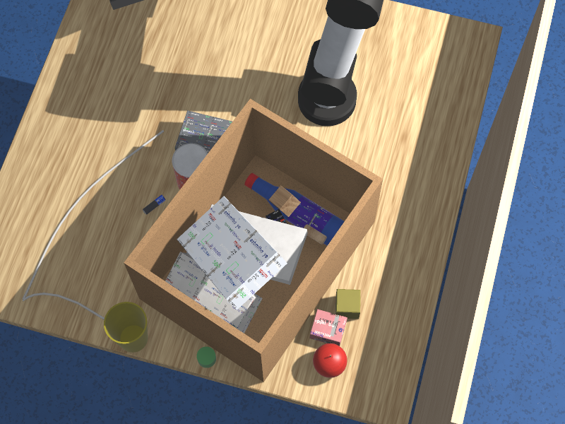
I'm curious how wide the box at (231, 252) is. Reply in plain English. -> About 0.4 ft.
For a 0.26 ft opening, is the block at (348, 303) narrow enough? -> Yes
